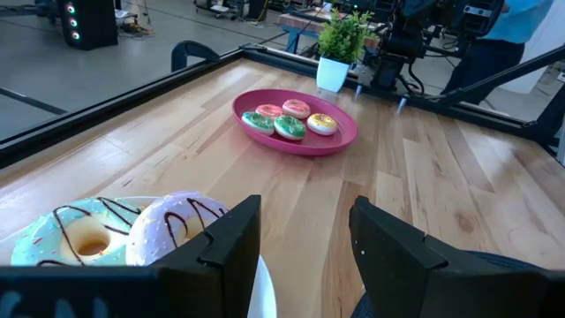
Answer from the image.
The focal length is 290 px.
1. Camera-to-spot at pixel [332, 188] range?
0.352 m.
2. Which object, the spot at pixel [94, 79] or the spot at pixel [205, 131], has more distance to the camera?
The spot at pixel [94, 79].
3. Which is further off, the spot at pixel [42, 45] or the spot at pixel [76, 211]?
The spot at pixel [42, 45].
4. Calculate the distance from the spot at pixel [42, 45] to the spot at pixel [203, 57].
3.574 m.
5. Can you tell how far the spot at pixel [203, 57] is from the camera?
0.627 m.
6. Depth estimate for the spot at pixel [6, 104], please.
2.003 m.
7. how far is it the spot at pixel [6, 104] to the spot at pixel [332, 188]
2.651 m.
